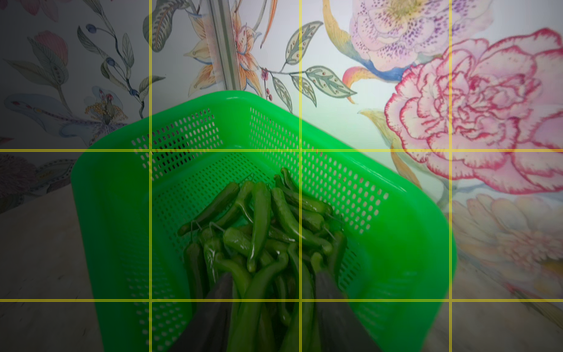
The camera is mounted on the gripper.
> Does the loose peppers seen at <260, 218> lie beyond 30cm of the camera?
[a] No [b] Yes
a
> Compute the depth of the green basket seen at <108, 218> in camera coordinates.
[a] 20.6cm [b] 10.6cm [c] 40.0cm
a
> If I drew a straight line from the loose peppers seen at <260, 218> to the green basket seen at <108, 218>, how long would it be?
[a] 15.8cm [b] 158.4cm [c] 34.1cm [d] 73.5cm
a
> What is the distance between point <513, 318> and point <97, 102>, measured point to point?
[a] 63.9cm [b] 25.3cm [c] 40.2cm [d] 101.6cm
a
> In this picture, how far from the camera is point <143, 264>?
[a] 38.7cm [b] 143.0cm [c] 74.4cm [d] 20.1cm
d
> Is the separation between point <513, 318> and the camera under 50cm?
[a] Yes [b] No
a
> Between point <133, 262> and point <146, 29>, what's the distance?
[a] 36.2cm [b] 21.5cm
a
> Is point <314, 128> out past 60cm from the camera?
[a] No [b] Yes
a
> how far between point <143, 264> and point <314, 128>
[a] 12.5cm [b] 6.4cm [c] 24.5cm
c
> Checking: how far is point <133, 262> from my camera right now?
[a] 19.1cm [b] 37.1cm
a
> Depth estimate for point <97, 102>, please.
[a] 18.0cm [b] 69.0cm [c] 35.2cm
c
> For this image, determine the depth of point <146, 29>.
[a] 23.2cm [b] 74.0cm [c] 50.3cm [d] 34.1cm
d
